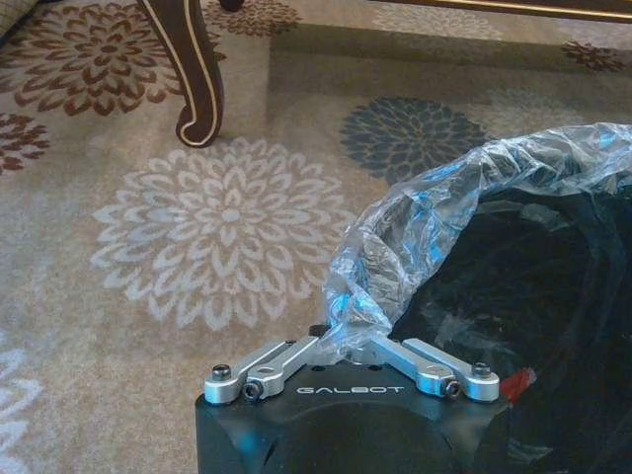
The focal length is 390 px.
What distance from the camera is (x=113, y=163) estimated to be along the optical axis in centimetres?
75.2

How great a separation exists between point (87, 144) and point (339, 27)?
0.860m

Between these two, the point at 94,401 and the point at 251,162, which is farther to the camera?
the point at 251,162

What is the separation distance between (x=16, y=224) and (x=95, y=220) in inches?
4.76

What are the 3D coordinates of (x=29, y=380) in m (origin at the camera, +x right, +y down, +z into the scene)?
(-0.368, 0.176, 0.492)

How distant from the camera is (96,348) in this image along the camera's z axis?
20.74 inches

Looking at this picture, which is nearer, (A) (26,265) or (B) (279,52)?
(A) (26,265)

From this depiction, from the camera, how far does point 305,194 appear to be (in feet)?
2.472

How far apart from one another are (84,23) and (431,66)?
993 millimetres

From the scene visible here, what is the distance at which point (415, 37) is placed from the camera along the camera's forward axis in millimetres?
1255

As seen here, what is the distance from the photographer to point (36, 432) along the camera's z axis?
45.8 centimetres

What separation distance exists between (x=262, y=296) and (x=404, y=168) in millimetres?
428

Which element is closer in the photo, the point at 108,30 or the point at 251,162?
the point at 251,162

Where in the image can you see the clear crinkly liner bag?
(444, 207)

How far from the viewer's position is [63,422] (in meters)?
0.467

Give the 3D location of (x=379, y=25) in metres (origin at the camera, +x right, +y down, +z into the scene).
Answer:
(0.205, -0.722, 1.283)

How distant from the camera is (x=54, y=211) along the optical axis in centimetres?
66.4

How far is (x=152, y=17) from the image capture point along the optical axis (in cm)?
60.9
